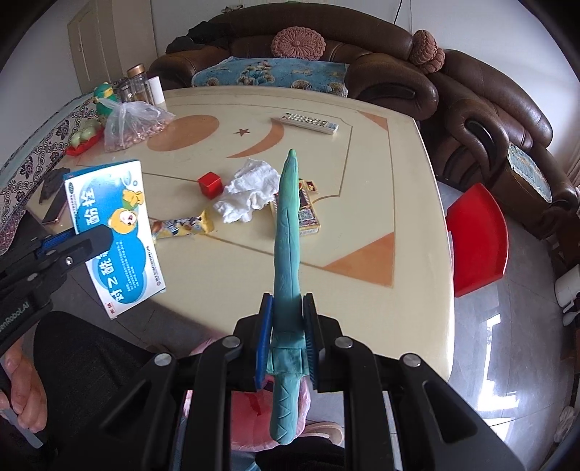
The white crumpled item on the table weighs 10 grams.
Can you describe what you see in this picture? I see a living room with dark brown leather sofas and a large cream table with assorted items on it, while a black gripper holds a blue packet with cartoon chicks and a long teal object stands upright in front.
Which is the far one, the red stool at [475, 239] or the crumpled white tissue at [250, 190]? the red stool
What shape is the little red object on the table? It is shaped like a small cube.
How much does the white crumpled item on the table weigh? It weighs 10 grams.
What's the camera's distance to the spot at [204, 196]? about 354 mm
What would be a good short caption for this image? Cluttered table in a living room
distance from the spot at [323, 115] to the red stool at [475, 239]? about 512 mm
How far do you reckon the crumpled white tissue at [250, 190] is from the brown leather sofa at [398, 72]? about 1034 mm
